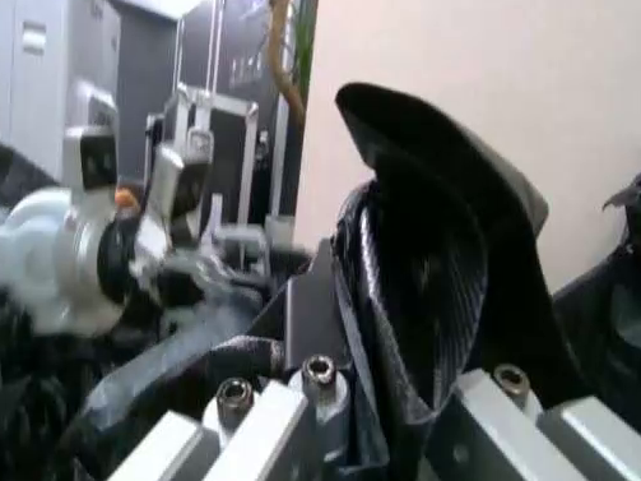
The bag at 426,229 appears at a camera distance of 11.8 cm.
The point at 482,50 appears at a camera distance of 53.2 cm.
The point at 444,133 appears at a camera distance of 11.0 cm.
The point at 362,64 appears at a camera distance of 71.4 cm.
The point at 608,369 appears at a camera distance of 37.3 cm.
The point at 441,52 appears at a camera distance of 58.2 cm.
The distance between the lens and the point at 554,262 is 44.2 cm.
Looking through the camera, the point at 580,100 is about 43.7 cm away.
